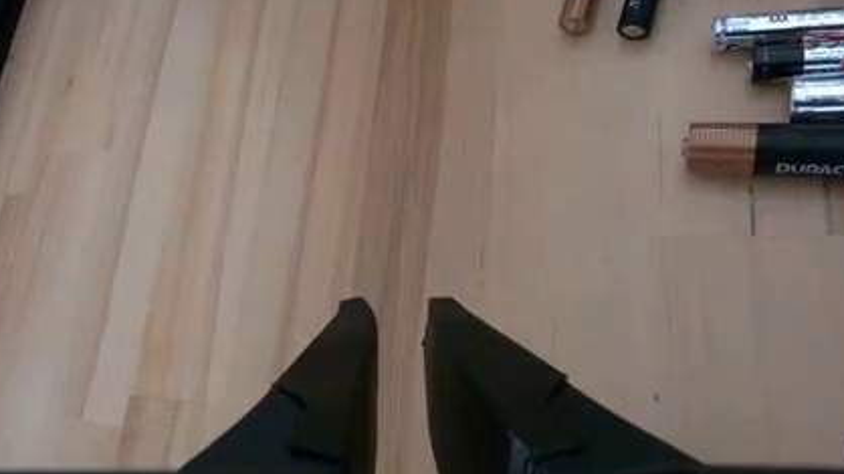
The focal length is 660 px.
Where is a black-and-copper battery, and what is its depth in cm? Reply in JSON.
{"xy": [729, 150], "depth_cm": 17.4}
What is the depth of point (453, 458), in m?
0.09
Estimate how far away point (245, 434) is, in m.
0.06
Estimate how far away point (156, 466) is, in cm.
23.9
